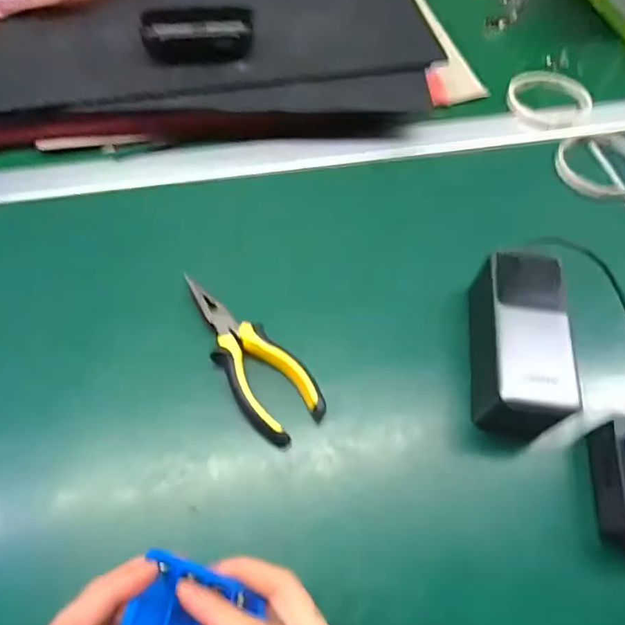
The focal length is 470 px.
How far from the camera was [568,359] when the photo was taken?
32.4 centimetres

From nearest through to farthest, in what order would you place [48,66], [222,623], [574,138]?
[222,623], [48,66], [574,138]

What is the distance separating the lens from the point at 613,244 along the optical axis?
447 mm

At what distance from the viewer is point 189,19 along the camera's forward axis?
0.47 m

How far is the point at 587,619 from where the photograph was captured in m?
0.29

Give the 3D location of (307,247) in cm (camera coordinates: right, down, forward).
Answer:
(-0.6, -6.8, 50.8)

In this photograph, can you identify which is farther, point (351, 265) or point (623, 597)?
point (351, 265)

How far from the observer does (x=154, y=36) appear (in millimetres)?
464

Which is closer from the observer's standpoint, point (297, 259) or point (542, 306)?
point (542, 306)

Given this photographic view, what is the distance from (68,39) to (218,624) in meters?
0.52

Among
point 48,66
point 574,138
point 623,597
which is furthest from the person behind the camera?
point 574,138

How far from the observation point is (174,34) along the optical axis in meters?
0.47

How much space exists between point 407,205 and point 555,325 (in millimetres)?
209

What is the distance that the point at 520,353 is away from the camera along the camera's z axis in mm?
324

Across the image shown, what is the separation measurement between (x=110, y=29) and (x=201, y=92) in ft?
0.42

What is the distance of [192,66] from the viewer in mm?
462

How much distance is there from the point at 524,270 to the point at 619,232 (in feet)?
0.50

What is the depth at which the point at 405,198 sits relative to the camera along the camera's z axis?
1.617 ft

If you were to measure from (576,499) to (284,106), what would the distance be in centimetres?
41.2

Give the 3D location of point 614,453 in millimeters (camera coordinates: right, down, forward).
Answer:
(197, 92, 312)

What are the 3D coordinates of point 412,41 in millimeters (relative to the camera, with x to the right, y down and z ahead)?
(102, -280, 513)

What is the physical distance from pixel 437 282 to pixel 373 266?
68 mm
